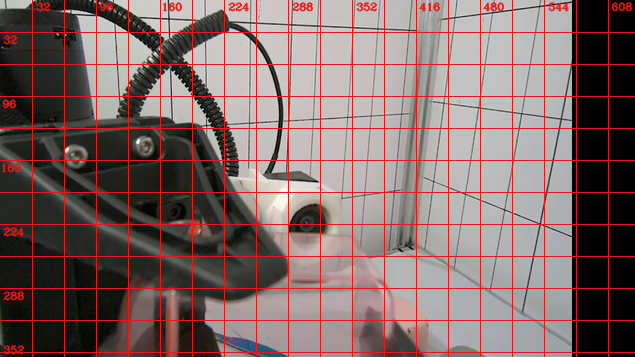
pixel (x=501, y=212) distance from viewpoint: 66.1 cm
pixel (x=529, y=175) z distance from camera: 61.3 cm
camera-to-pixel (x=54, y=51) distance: 15.2 cm
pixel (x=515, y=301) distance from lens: 65.9 cm
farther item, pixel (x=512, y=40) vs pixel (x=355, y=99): pixel (x=355, y=99)
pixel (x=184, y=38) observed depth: 15.2 cm
